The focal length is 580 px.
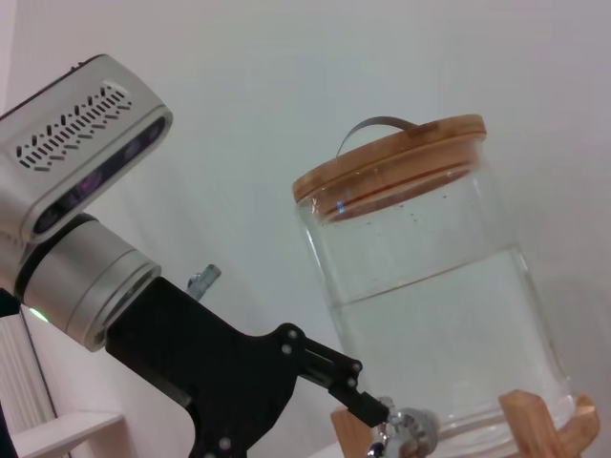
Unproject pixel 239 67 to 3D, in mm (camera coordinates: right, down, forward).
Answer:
(-101, -227, 798)

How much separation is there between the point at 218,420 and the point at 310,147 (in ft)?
1.490

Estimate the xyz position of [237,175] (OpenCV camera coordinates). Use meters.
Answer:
(-0.110, -0.084, 0.843)

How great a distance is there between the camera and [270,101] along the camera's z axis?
0.767 meters

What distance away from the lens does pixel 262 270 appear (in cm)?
84.9

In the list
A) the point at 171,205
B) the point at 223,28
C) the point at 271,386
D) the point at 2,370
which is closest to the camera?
the point at 271,386

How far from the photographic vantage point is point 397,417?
380 mm

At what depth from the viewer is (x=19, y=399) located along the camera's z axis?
157.1 centimetres

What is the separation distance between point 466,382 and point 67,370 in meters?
1.358

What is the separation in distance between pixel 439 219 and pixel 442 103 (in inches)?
9.21

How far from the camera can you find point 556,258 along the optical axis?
20.26 inches

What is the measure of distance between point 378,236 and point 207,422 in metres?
0.159

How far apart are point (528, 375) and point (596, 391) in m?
0.192

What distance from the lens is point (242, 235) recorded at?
0.865 meters

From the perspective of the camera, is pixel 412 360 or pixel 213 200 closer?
pixel 412 360

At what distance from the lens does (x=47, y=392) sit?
5.280ft

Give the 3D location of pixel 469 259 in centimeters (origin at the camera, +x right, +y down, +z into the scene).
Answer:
(10.2, 1.7, 37.8)

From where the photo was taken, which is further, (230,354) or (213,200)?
(213,200)

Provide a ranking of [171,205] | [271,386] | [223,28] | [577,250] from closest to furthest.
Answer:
[271,386] → [577,250] → [223,28] → [171,205]

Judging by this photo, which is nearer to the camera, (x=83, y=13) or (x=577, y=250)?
(x=577, y=250)

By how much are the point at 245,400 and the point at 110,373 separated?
3.554ft

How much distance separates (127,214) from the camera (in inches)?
43.24

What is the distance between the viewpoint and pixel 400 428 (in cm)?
37.7
